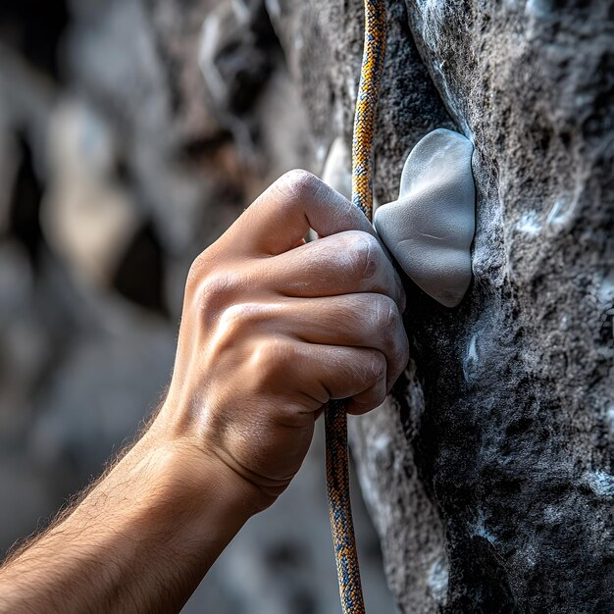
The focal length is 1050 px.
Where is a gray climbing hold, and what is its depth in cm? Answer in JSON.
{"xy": [434, 217], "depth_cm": 45.1}
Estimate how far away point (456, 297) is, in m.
0.463
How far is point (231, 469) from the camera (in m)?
0.446
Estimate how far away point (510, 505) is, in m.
0.456
